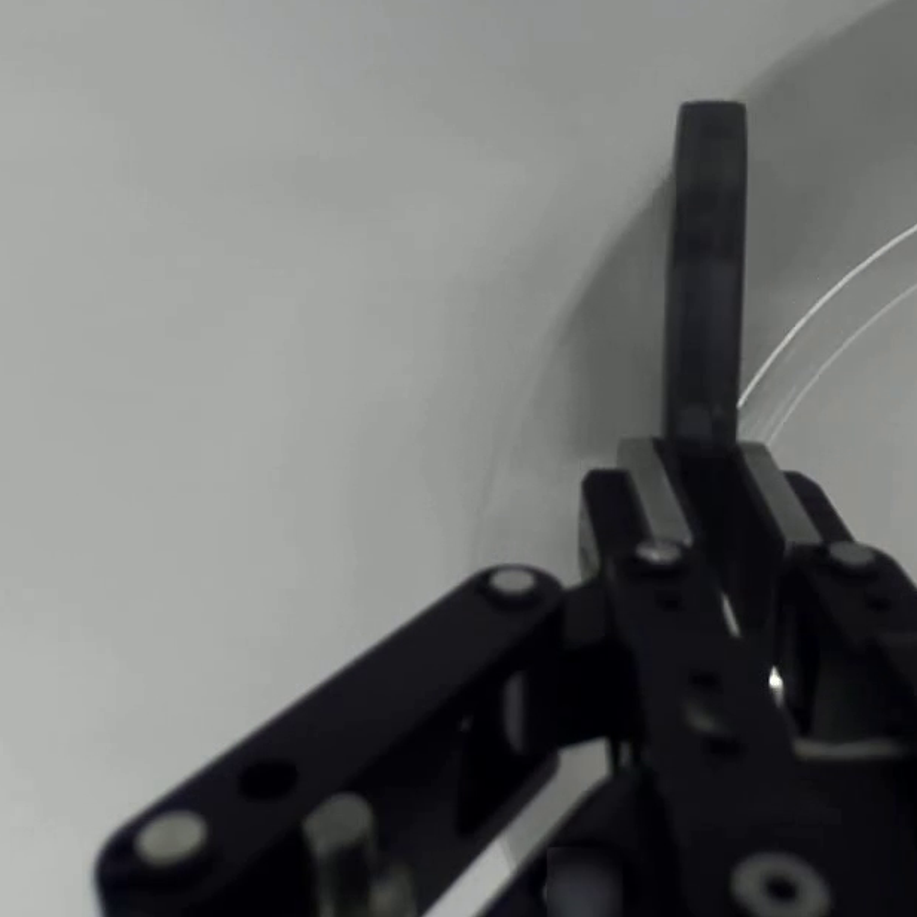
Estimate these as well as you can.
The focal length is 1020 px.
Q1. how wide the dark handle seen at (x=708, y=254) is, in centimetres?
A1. about 1.2 centimetres

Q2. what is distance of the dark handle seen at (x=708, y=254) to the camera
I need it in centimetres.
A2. about 16.2 centimetres

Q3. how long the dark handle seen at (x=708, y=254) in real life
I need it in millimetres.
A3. about 56 millimetres

